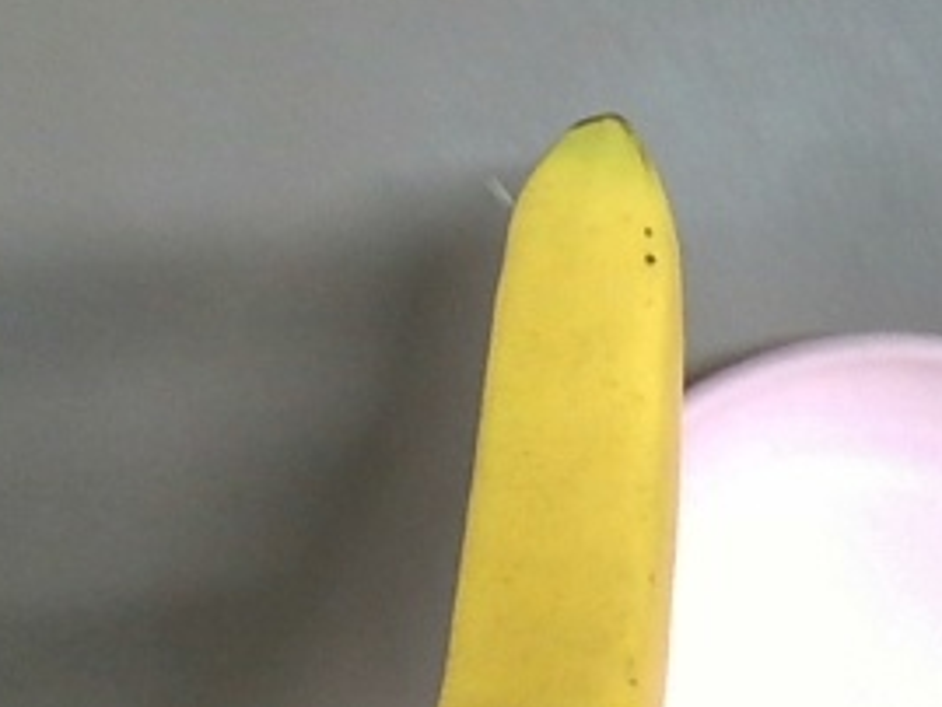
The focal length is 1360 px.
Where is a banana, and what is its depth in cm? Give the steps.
Pixel: (551, 691)
Edges: (454, 633), (664, 651)
Size in pixels = √((664 - 454)² + (651 - 633)²) = 211 px
Actual size ≈ 3.1 cm
Distance from the camera = focal length · actual size / size in pixels = 1360 · 3.1 / 211 = 20.0 cm
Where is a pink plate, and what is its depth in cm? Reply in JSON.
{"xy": [940, 691], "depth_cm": 38.4}
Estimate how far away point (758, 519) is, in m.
0.370
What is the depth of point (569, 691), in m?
0.186
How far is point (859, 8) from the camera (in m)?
0.354
